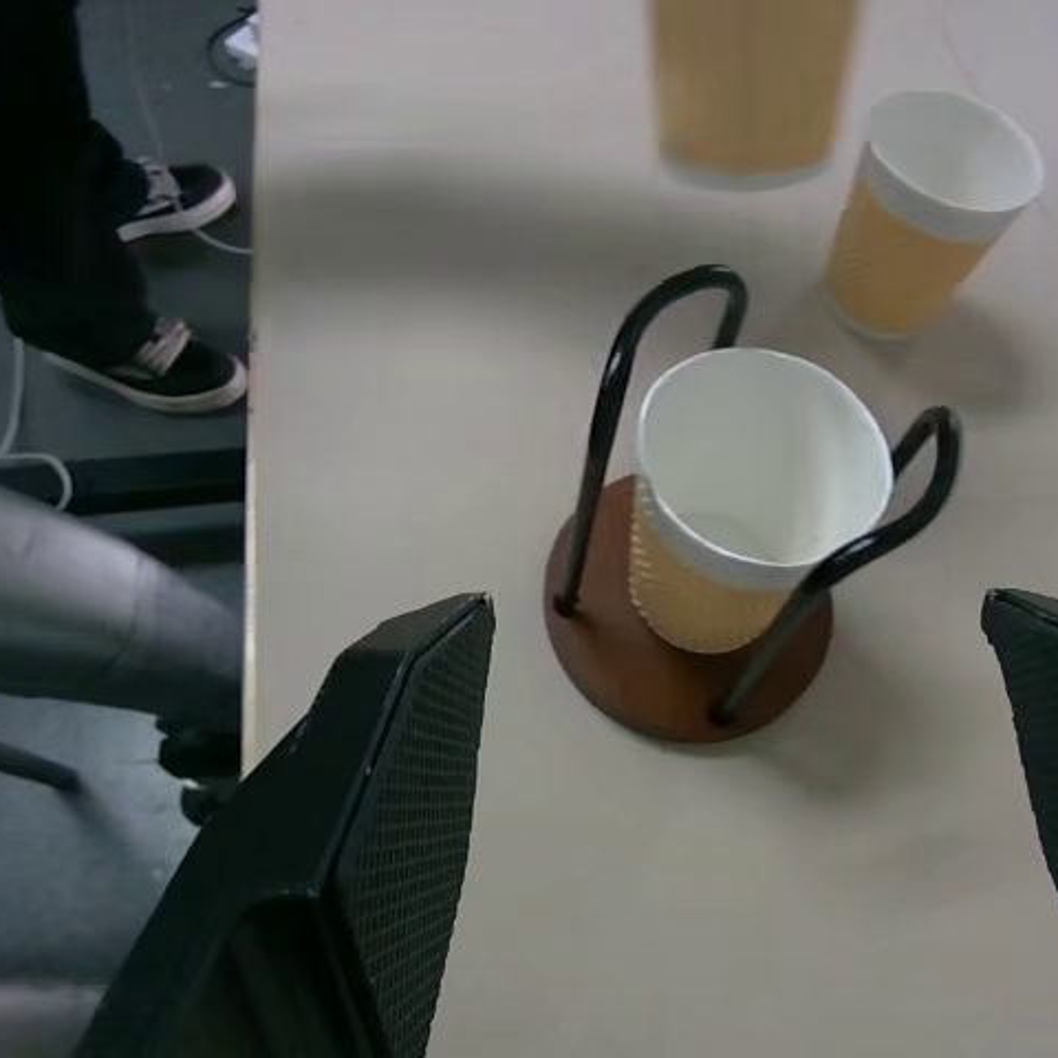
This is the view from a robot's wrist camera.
Roughly where is the cup relative to the camera, in mm? Use x right, y down, z forward for the axes and give x, y, z.
(128, -151, 362)
